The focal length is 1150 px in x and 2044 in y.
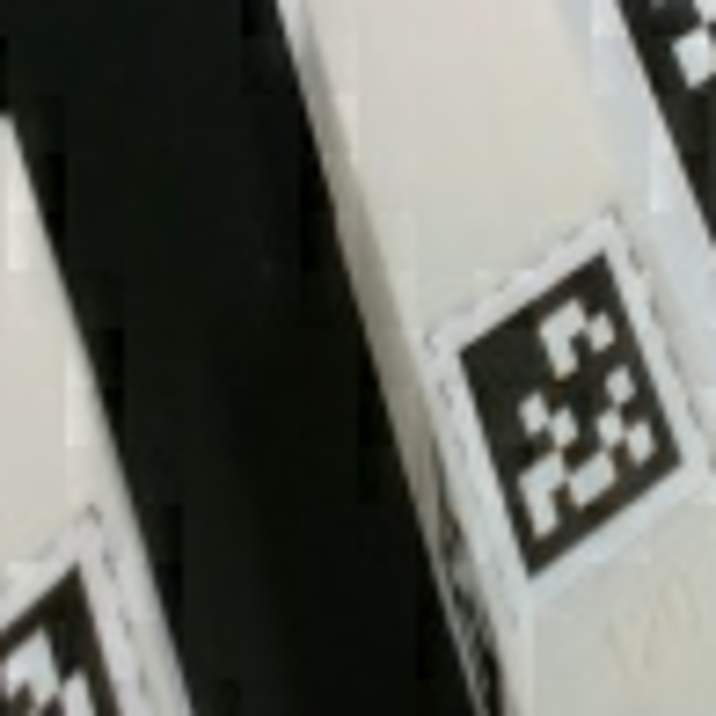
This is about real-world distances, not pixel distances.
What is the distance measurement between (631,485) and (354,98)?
4.9 cm

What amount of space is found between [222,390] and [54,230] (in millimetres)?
34

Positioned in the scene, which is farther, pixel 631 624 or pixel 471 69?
pixel 471 69

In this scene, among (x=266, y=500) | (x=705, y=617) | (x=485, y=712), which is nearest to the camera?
(x=705, y=617)

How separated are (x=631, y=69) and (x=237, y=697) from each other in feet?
0.278

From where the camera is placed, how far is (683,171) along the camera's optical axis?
178 mm

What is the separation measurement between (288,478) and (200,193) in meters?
0.035

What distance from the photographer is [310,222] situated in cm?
18.6

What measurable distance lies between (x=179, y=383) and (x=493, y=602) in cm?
6.9

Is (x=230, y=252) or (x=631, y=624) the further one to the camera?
(x=230, y=252)

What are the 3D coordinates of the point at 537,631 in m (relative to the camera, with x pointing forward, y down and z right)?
(0.122, 0.017, 0.019)

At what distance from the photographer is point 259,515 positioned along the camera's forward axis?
0.553ft

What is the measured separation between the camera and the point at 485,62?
0.153 metres

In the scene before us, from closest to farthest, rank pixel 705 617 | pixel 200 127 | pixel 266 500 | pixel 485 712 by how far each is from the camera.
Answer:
1. pixel 705 617
2. pixel 485 712
3. pixel 266 500
4. pixel 200 127

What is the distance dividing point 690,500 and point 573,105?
3.7 cm

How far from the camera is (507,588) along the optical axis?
0.410 feet

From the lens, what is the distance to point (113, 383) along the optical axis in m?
0.181

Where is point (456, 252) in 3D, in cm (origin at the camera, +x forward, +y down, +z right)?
(14.2, -0.7, 1.2)

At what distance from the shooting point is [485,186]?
0.146 metres

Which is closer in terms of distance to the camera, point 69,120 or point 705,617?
point 705,617

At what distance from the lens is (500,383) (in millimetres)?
135

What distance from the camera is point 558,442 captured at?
0.130m

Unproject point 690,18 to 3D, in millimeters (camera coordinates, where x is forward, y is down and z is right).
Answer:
(189, -32, 55)
